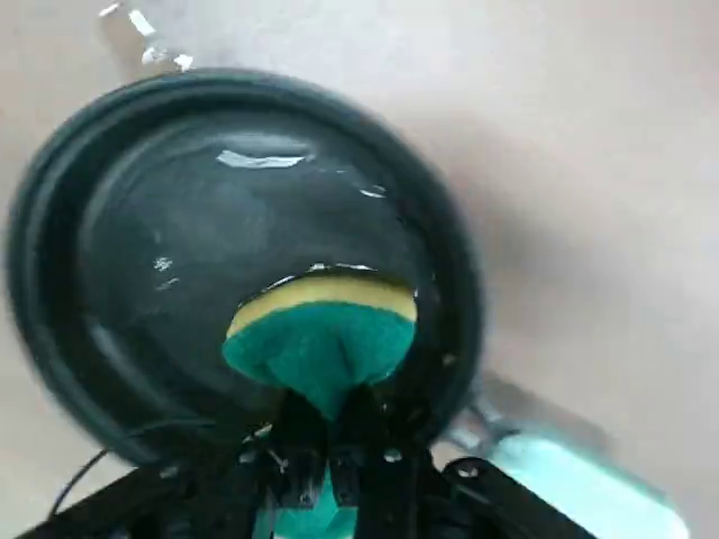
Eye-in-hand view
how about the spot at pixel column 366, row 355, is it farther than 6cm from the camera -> yes
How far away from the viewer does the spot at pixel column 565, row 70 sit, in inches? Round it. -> 6in
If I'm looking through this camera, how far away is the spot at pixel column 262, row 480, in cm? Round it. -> 10cm
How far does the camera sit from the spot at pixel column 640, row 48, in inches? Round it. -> 5in
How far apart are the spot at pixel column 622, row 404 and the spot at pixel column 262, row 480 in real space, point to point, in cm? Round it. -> 16cm
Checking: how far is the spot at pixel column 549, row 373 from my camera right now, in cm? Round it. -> 18cm
